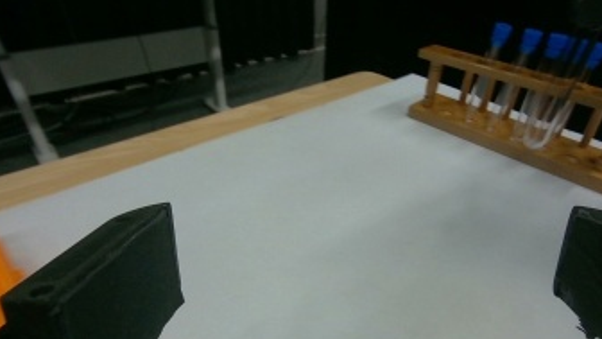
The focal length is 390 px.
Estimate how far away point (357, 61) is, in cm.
144.2
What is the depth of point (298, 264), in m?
0.291
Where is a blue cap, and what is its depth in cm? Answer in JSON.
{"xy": [531, 36], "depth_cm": 38.5}
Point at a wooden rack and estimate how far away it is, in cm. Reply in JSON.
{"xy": [592, 165], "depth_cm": 40.0}
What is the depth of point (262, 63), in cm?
247.5
